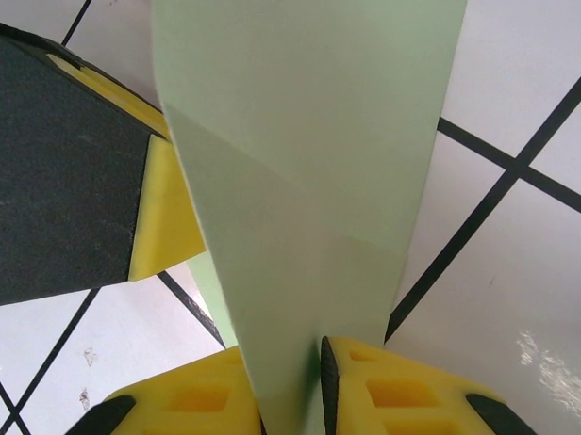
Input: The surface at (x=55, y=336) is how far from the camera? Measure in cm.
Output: Around 16 cm.
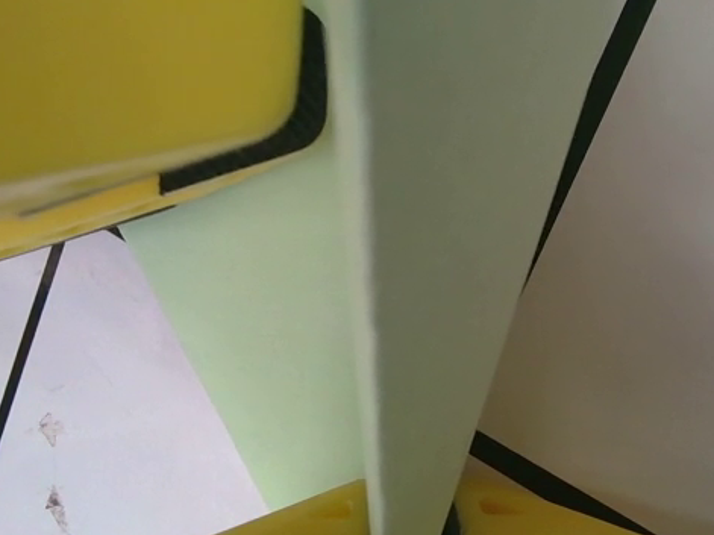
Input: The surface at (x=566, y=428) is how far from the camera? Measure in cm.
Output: Around 8 cm.
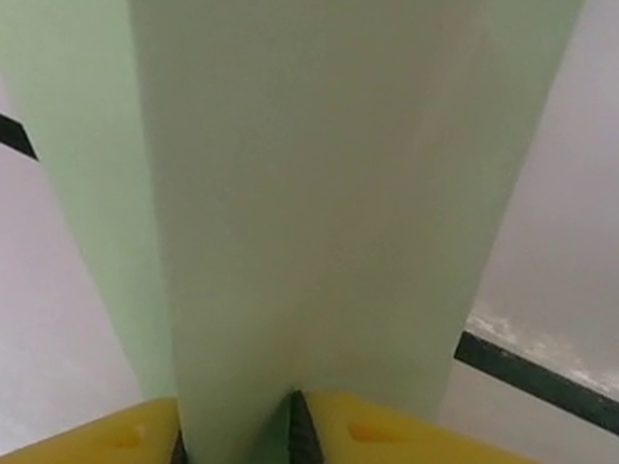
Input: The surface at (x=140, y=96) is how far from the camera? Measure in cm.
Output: Around 11 cm.
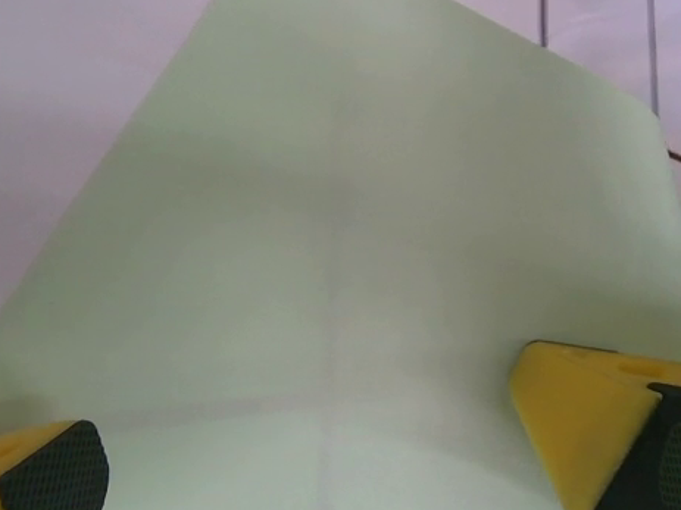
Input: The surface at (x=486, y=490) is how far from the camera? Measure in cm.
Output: Around 18 cm.
